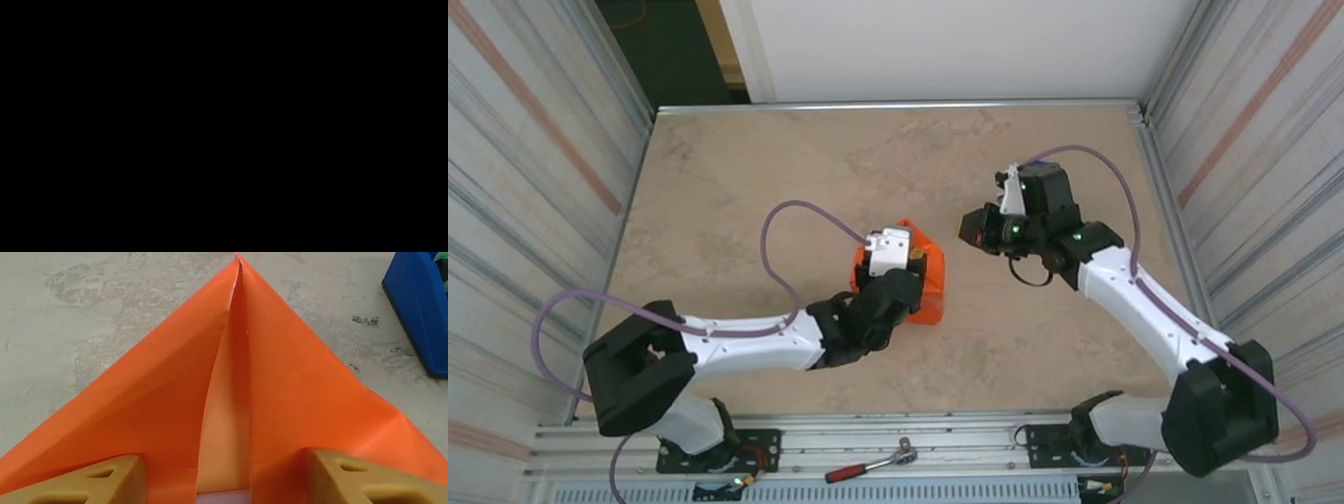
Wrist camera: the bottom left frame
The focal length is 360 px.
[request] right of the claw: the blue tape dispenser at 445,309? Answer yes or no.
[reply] yes
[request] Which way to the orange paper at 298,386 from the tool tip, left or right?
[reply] right
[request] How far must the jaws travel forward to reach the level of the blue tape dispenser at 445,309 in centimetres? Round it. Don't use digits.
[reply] twenty-three centimetres
